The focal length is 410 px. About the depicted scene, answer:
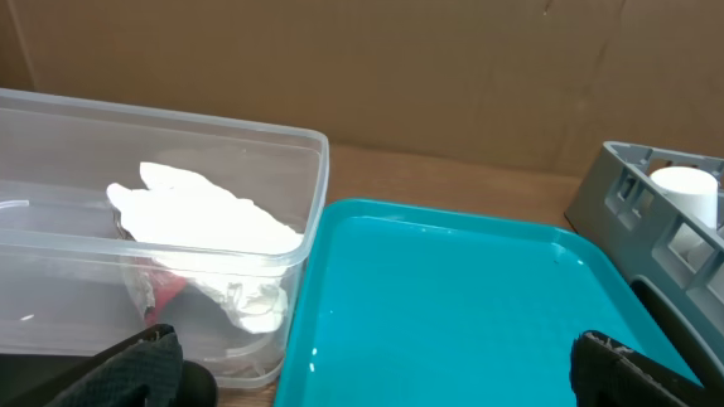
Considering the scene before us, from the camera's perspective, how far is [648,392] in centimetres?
6.7

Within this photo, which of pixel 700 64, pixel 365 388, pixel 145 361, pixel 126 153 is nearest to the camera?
pixel 145 361

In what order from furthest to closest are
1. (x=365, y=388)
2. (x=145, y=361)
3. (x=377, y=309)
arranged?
(x=377, y=309) > (x=365, y=388) > (x=145, y=361)

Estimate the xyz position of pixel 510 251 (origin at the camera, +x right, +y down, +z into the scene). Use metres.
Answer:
(0.157, 0.050, 0.426)

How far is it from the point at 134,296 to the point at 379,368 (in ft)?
0.527

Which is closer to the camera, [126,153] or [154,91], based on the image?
[126,153]

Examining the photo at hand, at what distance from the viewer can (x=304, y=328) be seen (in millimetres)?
294

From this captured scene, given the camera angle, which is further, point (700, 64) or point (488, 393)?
point (700, 64)

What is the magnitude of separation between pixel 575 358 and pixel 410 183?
0.448 metres

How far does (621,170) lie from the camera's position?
0.424 m

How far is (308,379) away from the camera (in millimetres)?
269

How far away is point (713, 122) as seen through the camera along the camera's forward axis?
58.4 centimetres

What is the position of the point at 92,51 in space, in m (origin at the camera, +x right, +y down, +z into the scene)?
(-0.375, -0.213, 0.581)

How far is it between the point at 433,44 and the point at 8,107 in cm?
45.7

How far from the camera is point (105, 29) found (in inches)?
22.25

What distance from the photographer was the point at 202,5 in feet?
1.775

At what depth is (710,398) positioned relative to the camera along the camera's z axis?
0.061 meters

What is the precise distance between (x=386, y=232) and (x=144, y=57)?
0.434m

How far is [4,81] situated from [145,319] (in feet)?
1.946

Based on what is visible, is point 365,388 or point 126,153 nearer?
point 365,388

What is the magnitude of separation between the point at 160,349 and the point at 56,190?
394mm

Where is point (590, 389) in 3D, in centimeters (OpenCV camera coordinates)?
(4.9, 4.0, 8.6)

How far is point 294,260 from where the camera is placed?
0.214m
